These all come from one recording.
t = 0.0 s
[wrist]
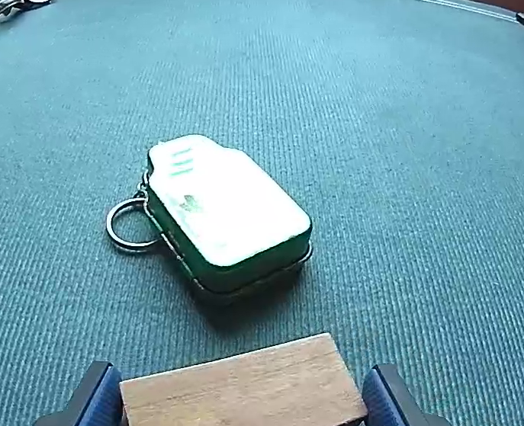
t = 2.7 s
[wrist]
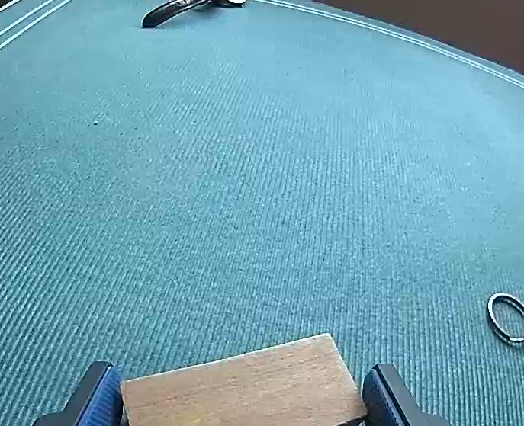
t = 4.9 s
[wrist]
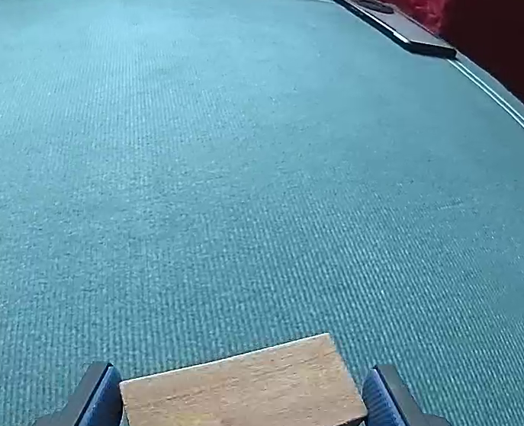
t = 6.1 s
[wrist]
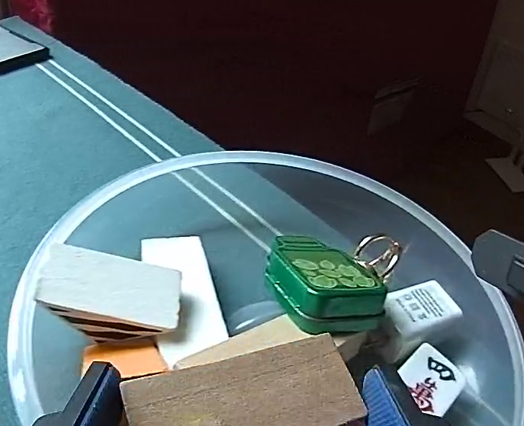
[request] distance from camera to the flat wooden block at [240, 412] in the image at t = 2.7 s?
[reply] That's 10.6 centimetres.
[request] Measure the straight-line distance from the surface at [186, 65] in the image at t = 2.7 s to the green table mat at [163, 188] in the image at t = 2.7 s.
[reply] Best guess: 12.0 centimetres.
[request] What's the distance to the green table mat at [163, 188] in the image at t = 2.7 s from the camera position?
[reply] I'd estimate 19.2 centimetres.
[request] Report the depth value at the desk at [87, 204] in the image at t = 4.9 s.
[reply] Looks like 20.1 centimetres.
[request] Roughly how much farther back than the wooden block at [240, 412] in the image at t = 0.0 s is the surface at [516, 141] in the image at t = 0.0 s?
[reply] I'd say 13.6 centimetres.
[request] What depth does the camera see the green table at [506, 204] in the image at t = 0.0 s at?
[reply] The camera is 19.9 centimetres from the green table at [506, 204] in the image at t = 0.0 s.
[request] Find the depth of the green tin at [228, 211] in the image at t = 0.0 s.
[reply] Looks like 15.0 centimetres.
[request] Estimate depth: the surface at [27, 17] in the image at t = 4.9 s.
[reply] Looks like 36.3 centimetres.
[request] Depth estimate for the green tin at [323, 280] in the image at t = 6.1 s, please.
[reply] Looks like 19.3 centimetres.
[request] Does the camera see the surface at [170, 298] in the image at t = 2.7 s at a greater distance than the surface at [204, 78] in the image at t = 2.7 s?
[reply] No
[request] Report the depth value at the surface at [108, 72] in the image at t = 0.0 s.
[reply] Estimated at 25.8 centimetres.
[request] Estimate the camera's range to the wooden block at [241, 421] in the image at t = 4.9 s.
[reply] Somewhere near 10.4 centimetres.
